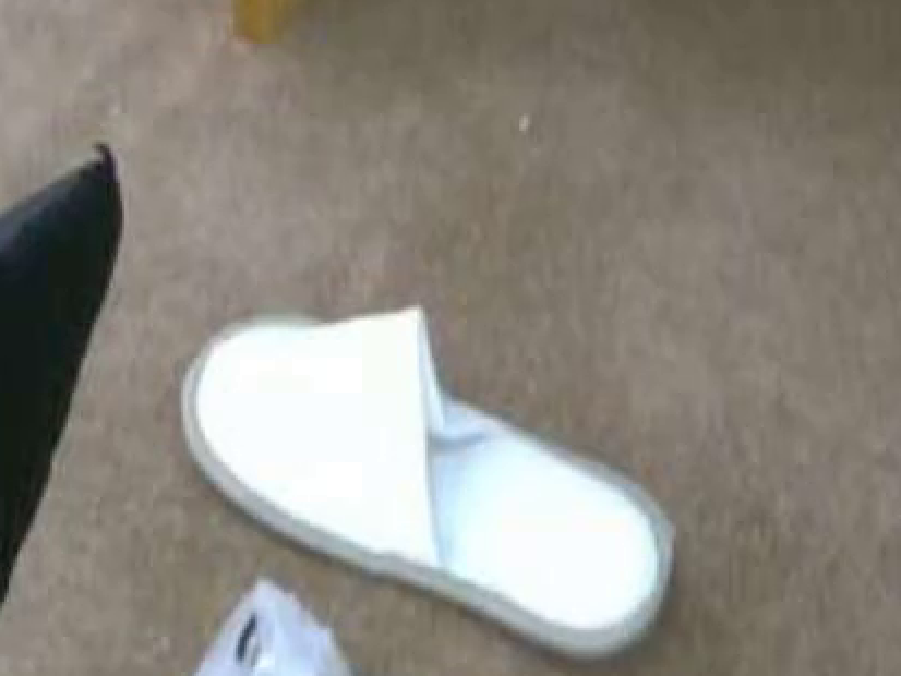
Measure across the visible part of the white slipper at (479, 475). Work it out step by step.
Real span ≈ 26.7 cm
Opposite edges: (195, 359), (670, 554)
Apparent span = √((670 - 195)² + (554 - 359)²) = 513 px
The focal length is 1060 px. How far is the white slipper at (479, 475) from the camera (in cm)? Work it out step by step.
Distance = focal length × real span / apparent span = 1060 × 26.7 / 513 = 55.2 cm
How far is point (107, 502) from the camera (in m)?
0.549
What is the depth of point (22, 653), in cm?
49.3
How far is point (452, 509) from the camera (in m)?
0.533
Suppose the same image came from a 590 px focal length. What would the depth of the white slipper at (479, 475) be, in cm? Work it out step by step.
Distance = focal length × real span / apparent span = 590 × 26.7 / 513 = 30.7 cm
